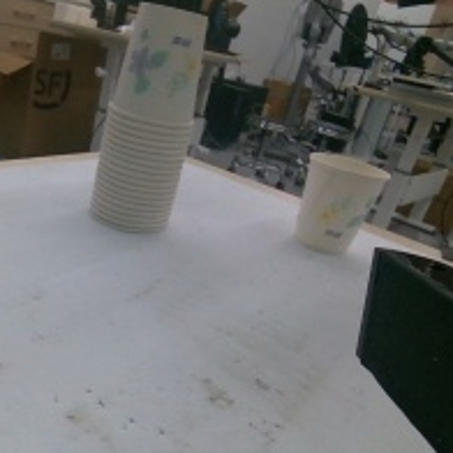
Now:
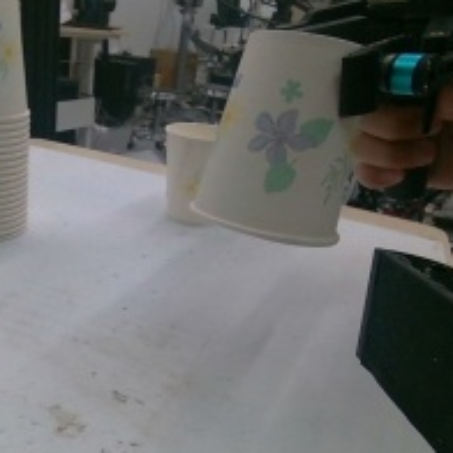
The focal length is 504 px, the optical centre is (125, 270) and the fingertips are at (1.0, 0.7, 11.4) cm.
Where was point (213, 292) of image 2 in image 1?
[343, 314]
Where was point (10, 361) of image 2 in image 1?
[164, 335]
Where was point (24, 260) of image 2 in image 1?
[167, 253]
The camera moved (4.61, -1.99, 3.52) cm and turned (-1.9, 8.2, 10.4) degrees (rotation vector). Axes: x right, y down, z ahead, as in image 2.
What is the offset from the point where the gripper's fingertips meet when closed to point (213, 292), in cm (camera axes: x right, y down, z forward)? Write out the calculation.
Same point in image 1: (343, 314)
Lens distortion: small
Without the rotation = (343, 314) rotated by (1.9, -8.2, -10.4) degrees = (265, 264)
Shift in x = 265 − 213 = 52 px
Pixels from centre = 265 − 125 = 140 px
Depth = (focal length × move right − pixels from centre × move ahead) / shift = (504 × 4.61 − 140 × 3.52) / 52 = (2323.44 − 492.8) / 52 = 1830.64 / 52 = 35.2 cm
Right of the camera = (x − centre x) × depth / focal length = (213 − 125) × 35.2 / 504 = 6.1 cm
Down from the camera = (y − centre y) × depth / focal length = (292 − 270) × 35.2 / 504 = 1.5 cm
Offset = (right, down, depth) − fingertips = (6.1, 1.5, 35.2) − (1.0, 0.7, 11.4) = (5.1, 0.8, 23.8) cm
Between the fingers? no
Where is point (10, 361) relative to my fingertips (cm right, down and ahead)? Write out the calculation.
Same point in image 1: (164, 335)
Lens distortion: small
Without the rotation = (164, 335) rotated by (1.9, -8.2, -10.4) degrees = (102, 316)
Shift in x = 102 − 10 = 92 px
Pixels from centre = 102 − 125 = -23 px
Depth = (focal length × move right − pixels from centre × move ahead) / shift = (504 × 4.61 − (-23) × 3.52) / 92 = (2323.44 − (-80.96)) / 92 = 2404.4 / 92 = 26.1 cm
Right of the camera = (x − centre x) × depth / focal length = (10 − 125) × 26.1 / 504 = -6.0 cm
Down from the camera = (y − centre y) × depth / focal length = (361 − 270) × 26.1 / 504 = 4.7 cm
Offset = (right, down, depth) − fingertips = (-6.0, 4.7, 26.1) − (1.0, 0.7, 11.4) = (-7.0, 4.0, 14.7) cm
Between the fingers? no
